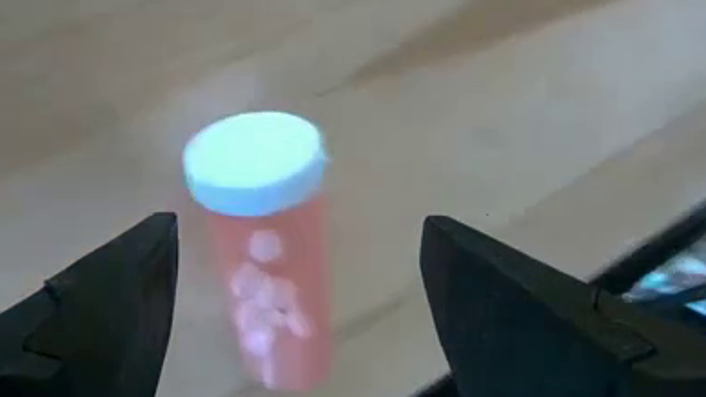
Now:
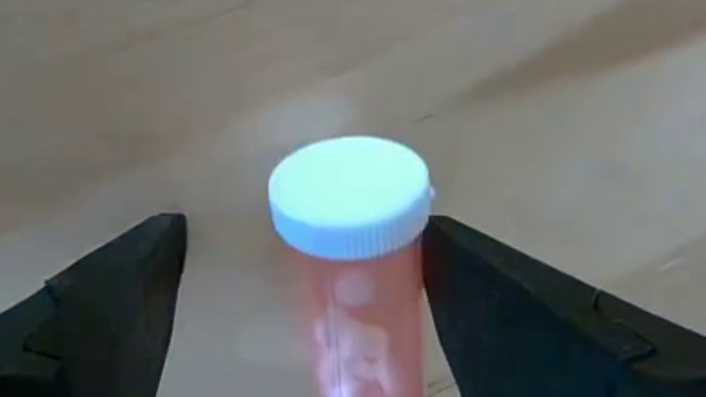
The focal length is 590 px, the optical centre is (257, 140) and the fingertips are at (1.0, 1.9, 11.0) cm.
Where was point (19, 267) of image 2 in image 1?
out of view
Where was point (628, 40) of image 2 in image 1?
[493, 24]
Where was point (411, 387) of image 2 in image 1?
[319, 331]
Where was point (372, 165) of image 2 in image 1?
[276, 137]
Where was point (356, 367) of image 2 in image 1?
[271, 317]
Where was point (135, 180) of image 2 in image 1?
[67, 157]
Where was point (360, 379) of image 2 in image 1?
[275, 328]
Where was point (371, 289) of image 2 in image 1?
[279, 244]
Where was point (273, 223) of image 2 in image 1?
[189, 188]
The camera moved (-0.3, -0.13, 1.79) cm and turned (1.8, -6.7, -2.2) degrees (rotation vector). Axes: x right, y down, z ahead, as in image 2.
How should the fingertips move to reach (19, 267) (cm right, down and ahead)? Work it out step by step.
Match in image 1: out of view, so can't triangulate
Depth ≈ 11.3 cm
Right of the camera = (x - centre x) × depth / focal length = (19 - 257) × 11.3 / 590 = -4.6 cm
Down from the camera = (y - centre y) × depth / focal length = (267 - 140) × 11.3 / 590 = 2.4 cm
From the fingertips = (right, down, depth) - fingertips = (-4.6, 2.4, 11.3) - (1.0, 1.9, 11.0) = (-5.6, 0.5, 0.3) cm
Between the fingers? no
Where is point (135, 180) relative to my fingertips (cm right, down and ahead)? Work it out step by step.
Match in image 1: (67, 157)
Lens distortion: small
Corrected for the turn = (67, 157) rotated by (-1.8, 6.7, 2.2) degrees = (140, 169)
Shift in y = 169 - 180 = -11 px
Pixels from centre = 169 - 140 = 29 px
Depth = (focal length × move down - pixels from centre × move ahead) / shift = (590 × (-0.13) - 29 × 1.79) / (-11) = (-76.7 - 51.91) / (-11) = -128.61 / (-11) = 11.7 cm
Right of the camera = (x - centre x) × depth / focal length = (135 - 257) × 11.7 / 590 = -2.4 cm
Down from the camera = (y - centre y) × depth / focal length = (180 - 140) × 11.7 / 590 = 0.8 cm
From the fingertips = (right, down, depth) - fingertips = (-2.4, 0.8, 11.7) - (1.0, 1.9, 11.0) = (-3.4, -1.1, 0.7) cm
Between the fingers? maybe
